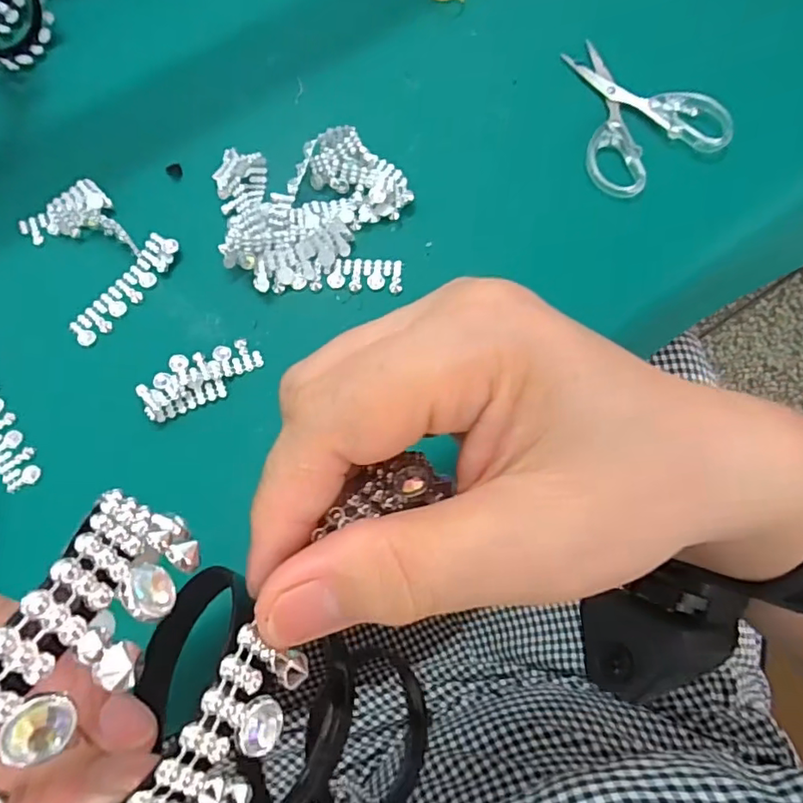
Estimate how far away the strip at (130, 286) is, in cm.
33.2
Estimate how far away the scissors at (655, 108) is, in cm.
35.3
